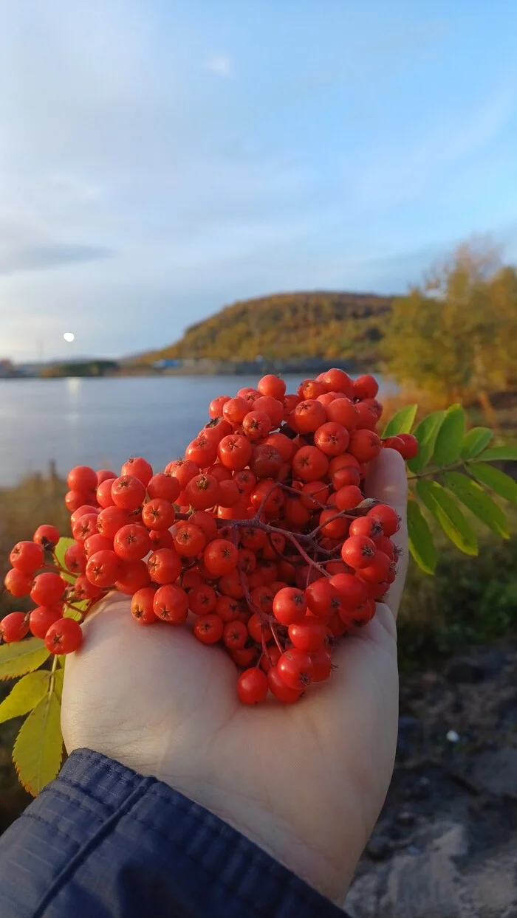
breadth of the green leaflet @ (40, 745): 1.3 centimeters
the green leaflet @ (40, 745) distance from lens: 22.1 centimeters
